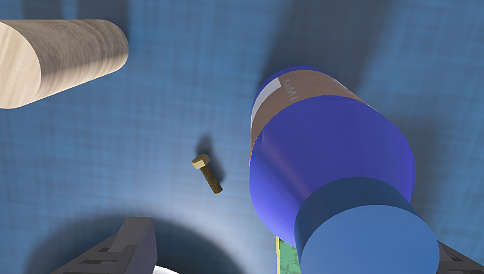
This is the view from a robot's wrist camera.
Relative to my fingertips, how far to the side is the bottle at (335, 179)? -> 0.5 in right
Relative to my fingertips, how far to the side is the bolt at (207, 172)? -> 1.3 in left
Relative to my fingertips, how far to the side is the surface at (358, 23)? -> 1.9 in right
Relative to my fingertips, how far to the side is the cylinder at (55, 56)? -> 3.0 in left
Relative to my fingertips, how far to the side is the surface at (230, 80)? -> 0.7 in left
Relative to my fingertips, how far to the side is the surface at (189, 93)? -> 1.7 in left
